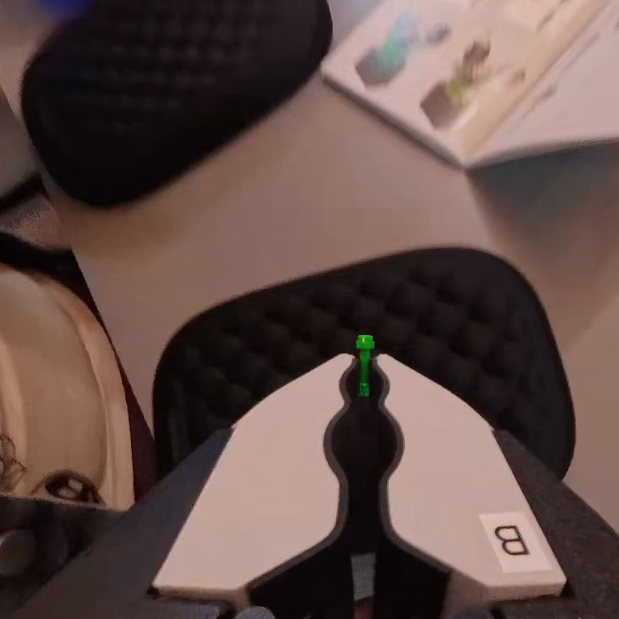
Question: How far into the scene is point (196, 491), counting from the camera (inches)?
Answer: approximately 3.1 in

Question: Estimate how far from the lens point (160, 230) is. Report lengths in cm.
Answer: approximately 26.3 cm

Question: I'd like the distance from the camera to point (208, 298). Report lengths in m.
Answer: approximately 0.238 m

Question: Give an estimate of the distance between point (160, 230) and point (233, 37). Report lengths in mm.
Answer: approximately 108 mm

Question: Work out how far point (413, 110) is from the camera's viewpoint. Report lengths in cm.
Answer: approximately 23.2 cm

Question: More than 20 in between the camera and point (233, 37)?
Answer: no

